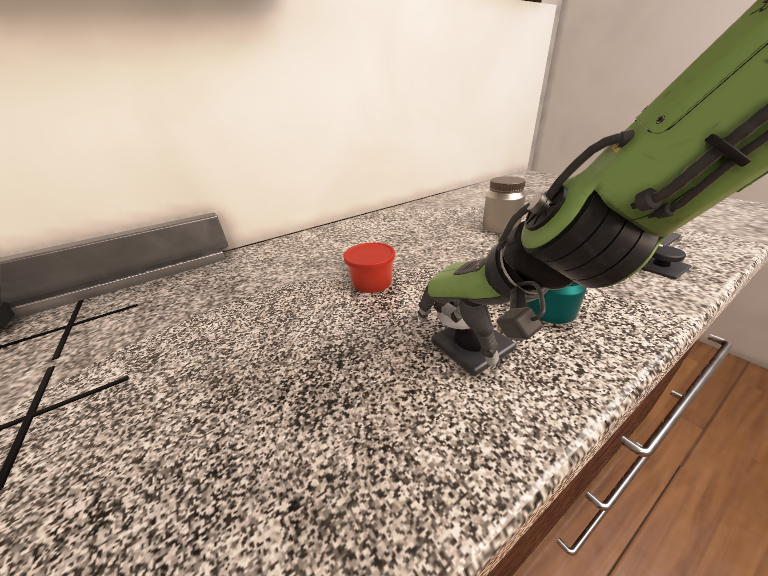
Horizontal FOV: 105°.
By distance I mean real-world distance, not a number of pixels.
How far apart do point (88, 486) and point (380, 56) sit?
3.512 ft

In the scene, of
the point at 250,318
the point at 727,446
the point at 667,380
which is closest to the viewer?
the point at 250,318

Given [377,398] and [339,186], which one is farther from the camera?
[339,186]

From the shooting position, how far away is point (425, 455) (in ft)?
1.04

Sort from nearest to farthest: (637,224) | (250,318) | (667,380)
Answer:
(637,224)
(250,318)
(667,380)

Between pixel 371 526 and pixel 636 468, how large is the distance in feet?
2.43

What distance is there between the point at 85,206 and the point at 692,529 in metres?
1.95

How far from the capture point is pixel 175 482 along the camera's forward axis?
312 mm

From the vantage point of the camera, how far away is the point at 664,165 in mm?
163

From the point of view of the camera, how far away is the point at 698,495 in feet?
3.44

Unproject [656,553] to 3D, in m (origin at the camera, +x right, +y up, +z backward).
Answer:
(0.855, -0.833, -0.926)

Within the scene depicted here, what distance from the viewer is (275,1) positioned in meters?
0.68

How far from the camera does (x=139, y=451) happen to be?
0.34m

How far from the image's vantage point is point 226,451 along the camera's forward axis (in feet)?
1.10

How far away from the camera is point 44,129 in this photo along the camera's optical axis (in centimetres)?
56.8

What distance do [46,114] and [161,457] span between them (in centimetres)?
69.0

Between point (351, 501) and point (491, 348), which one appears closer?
point (351, 501)

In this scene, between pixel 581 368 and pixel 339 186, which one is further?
pixel 339 186

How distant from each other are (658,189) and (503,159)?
130.9cm

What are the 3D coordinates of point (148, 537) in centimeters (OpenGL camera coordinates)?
(-21.7, -23.0, -27.2)

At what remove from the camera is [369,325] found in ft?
1.67

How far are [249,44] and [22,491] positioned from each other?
2.833 feet

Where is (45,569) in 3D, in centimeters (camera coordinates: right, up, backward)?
(-29.5, -24.5, -25.7)
